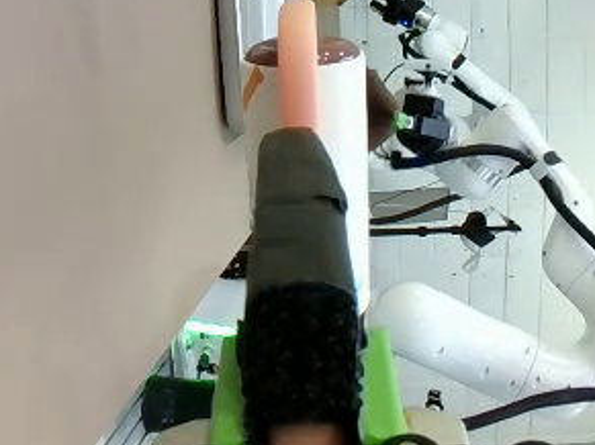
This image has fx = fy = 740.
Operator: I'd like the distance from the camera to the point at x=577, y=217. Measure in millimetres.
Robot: 1098
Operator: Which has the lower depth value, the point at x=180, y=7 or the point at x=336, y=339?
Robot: point at x=336, y=339
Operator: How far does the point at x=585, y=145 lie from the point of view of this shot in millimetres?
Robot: 3945
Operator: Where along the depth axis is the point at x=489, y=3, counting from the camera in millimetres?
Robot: 3913
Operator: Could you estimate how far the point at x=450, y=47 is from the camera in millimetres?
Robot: 2275
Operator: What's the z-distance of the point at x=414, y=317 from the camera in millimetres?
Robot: 1033
